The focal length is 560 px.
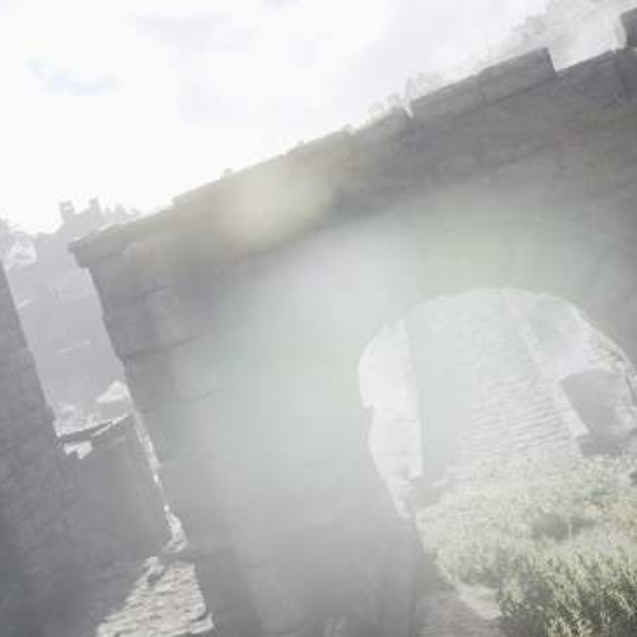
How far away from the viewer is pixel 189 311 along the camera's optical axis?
20.2 ft

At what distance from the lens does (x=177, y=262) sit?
612cm

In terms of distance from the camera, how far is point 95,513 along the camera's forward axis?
10827 mm

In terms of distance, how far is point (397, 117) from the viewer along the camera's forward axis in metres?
5.60

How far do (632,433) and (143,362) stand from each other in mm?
11852

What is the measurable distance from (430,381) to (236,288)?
508 inches

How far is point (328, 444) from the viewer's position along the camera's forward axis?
6.38 m

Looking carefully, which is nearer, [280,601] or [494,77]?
[494,77]

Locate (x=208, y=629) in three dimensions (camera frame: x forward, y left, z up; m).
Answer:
(7.37, 1.35, -3.67)

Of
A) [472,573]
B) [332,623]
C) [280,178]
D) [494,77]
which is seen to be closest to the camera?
[494,77]

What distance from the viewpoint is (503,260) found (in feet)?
18.6

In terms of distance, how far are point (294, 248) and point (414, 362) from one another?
13.5 m

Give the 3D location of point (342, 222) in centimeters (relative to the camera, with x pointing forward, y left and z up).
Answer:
(589, -26, 105)

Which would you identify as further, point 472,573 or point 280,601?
point 472,573

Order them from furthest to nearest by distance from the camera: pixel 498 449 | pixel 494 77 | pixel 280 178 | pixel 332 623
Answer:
pixel 498 449 > pixel 332 623 > pixel 280 178 > pixel 494 77

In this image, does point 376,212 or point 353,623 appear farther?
point 353,623

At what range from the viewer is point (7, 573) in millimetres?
9027

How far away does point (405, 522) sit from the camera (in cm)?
908

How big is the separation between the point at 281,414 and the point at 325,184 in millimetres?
2587

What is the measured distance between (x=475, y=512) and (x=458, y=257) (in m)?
6.51

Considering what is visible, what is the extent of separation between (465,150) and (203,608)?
665 centimetres

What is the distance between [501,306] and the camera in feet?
62.8

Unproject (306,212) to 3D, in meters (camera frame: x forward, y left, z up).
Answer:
(5.93, 0.14, 1.18)
